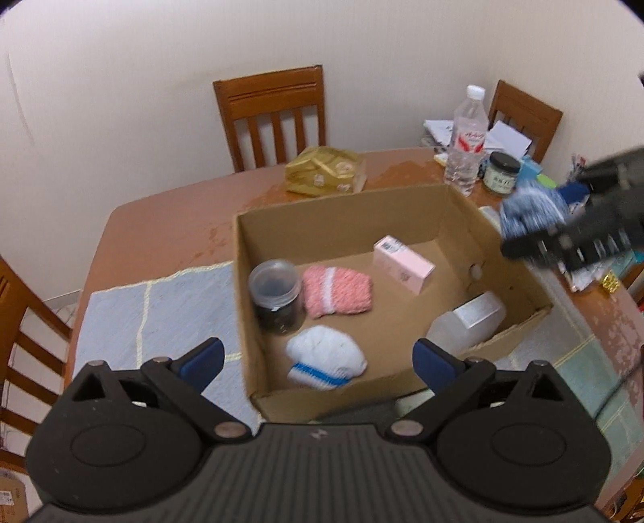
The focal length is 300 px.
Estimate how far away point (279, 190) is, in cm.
53.6
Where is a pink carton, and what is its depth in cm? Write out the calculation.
Pixel: (403, 262)
Opposite edges: (374, 245), (425, 280)
Span in pixels = √((425 - 374)² + (280 - 245)²) = 62 px
Actual span ≈ 7.7 cm
Depth = focal length · actual span / span in pixels = 300 · 7.7 / 62 = 37.3 cm
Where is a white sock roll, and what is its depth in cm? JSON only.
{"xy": [326, 362], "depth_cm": 27.2}
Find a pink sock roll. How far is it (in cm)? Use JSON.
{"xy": [337, 293], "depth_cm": 32.9}
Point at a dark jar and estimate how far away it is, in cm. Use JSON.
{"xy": [277, 296], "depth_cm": 28.1}
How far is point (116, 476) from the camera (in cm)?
3.6
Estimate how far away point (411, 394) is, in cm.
26.2
